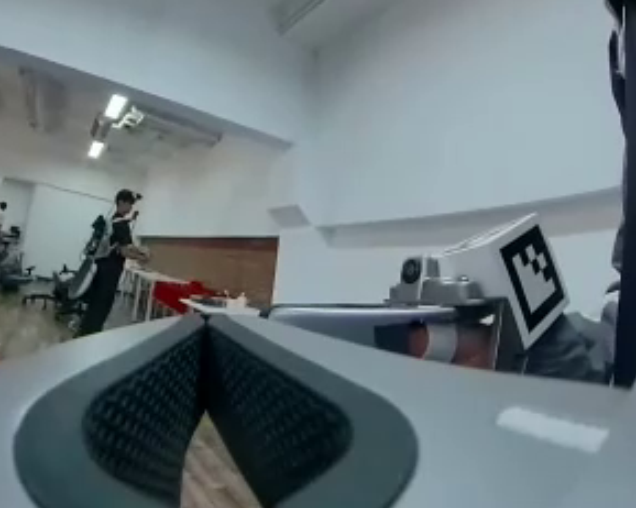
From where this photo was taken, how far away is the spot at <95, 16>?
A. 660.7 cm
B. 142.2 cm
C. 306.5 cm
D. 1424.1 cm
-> B
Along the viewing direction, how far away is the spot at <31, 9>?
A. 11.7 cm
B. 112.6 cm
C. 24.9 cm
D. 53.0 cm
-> B
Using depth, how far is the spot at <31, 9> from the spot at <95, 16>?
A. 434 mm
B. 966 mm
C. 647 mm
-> A
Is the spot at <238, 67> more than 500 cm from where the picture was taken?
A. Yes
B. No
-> B
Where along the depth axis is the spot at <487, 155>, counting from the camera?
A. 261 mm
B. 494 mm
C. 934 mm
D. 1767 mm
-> D
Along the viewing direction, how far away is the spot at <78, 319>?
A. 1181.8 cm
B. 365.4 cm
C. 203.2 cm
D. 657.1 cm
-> B
